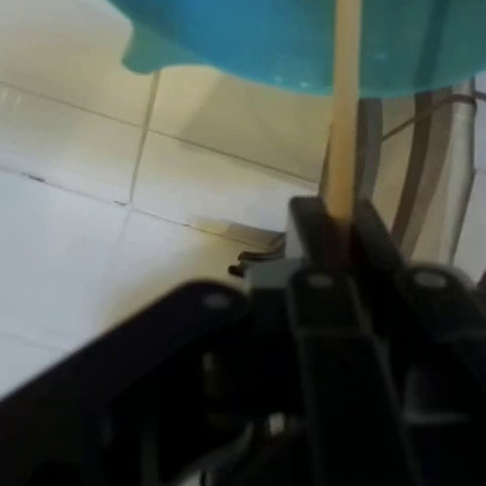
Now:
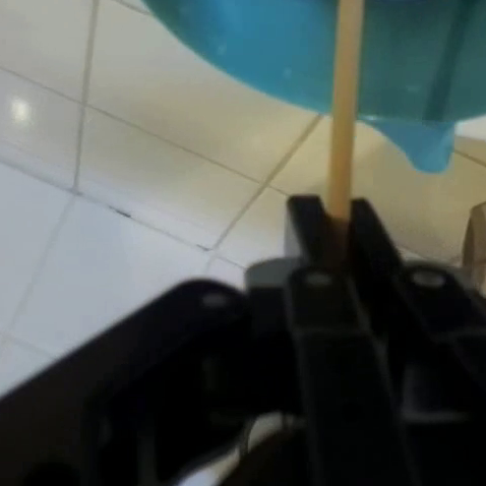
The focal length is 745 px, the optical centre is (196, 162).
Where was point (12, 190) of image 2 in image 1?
out of view
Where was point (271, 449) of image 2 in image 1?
on the gripper
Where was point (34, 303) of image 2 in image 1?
out of view
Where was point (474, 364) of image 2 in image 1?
on the gripper
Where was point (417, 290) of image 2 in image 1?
on the gripper
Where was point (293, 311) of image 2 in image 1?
on the gripper
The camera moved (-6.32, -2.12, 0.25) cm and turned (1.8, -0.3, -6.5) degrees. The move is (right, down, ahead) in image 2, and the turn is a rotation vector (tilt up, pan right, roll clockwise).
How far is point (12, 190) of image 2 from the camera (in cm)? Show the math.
In image 1: out of view, so can't triangulate
Estimated depth ≈ 54.2 cm
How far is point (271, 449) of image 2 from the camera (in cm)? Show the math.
In image 1: it moves with the camera, so can't triangulate
Estimated depth ≈ 9.1 cm
